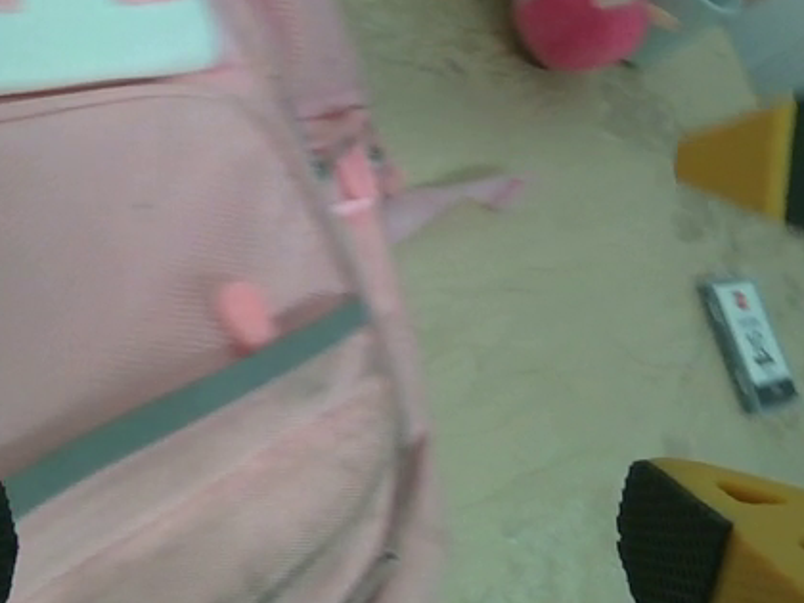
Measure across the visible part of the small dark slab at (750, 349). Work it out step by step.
True span ≈ 8.6 cm
Edges: (723, 278), (773, 407)
Apparent span = sqrt((773 - 723)^2 + (407 - 278)^2) = 138 px
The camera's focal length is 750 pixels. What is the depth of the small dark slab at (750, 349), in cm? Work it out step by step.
Depth = focal length * true span / apparent span = 750 * 8.6 / 138 = 46.7 cm
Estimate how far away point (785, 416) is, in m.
0.495
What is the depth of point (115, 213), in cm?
21.2
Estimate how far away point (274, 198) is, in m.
0.241
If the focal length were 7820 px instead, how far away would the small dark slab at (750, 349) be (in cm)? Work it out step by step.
Depth = focal length * true span / apparent span = 7820 * 8.6 / 138 = 487.3 cm
